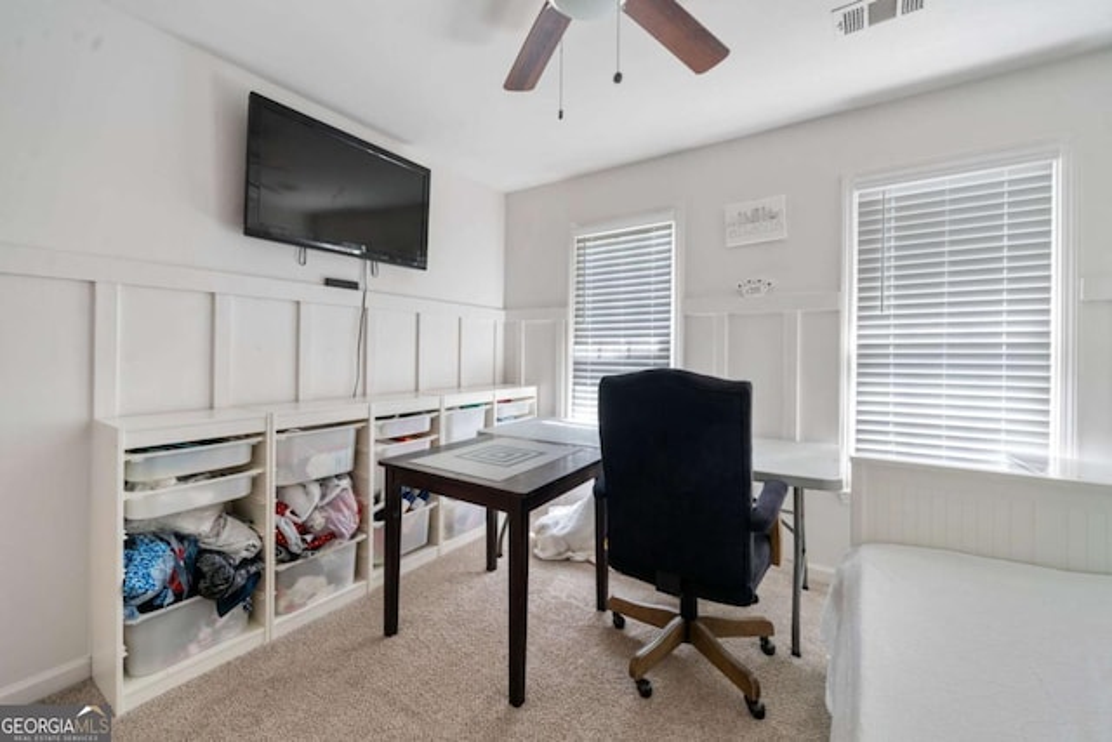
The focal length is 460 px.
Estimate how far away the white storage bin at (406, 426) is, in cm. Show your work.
Endpoints: (375, 431), (431, 422)
Actual span ≈ 30.7 cm
Span in pixels = √((431 − 375)² + (431 − 422)²) = 57 px
Depth = focal length × actual span ÷ span in pixels = 460 × 30.7 ÷ 57 = 247.8 cm
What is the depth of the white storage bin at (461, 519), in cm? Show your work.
Endpoints: (442, 519), (485, 519)
Actual span ≈ 26.7 cm
Span in pixels = 485 − 442 = 43 px
Depth = focal length × actual span ÷ span in pixels = 460 × 26.7 ÷ 43 = 285.6 cm
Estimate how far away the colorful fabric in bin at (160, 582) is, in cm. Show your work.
Endpoints: (136, 533), (136, 618)
Actual span ≈ 29.9 cm
Span in pixels = 618 − 533 = 85 px
Depth = focal length × actual span ÷ span in pixels = 460 × 29.9 ÷ 85 = 161.8 cm
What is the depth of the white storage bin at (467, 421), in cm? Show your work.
Endpoints: (444, 423), (485, 423)
Actual span ≈ 25.8 cm
Span in pixels = 485 − 444 = 41 px
Depth = focal length × actual span ÷ span in pixels = 460 × 25.8 ÷ 41 = 289.5 cm
